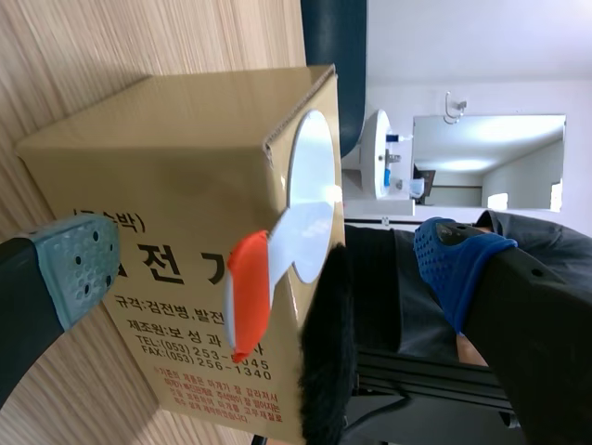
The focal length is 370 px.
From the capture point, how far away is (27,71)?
14.3 cm

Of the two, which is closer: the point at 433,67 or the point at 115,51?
the point at 115,51

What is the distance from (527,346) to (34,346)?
0.11m

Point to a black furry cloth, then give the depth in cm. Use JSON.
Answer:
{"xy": [326, 373], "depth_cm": 15.7}

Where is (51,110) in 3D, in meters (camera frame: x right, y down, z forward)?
(-0.103, -0.048, 0.153)

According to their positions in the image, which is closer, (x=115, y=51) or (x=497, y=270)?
(x=497, y=270)

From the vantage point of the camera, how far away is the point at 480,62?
2.13 meters

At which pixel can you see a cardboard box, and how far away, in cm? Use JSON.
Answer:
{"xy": [167, 186], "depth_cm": 11.9}

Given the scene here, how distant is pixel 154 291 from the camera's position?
0.16 metres

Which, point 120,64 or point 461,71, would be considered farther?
point 461,71

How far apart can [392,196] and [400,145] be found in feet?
1.18

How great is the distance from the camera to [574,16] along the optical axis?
1631 mm

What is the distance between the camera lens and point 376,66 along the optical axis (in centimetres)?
230.2

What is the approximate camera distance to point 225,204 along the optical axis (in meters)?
0.12

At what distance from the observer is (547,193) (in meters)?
2.35

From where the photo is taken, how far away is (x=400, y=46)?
204.6cm

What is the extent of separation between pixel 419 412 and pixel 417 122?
214.8 cm

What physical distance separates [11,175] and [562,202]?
9.127 feet

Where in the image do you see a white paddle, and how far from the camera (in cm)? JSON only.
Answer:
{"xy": [310, 209], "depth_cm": 13.7}

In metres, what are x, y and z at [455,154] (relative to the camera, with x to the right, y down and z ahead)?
(1.209, -0.515, 2.727)
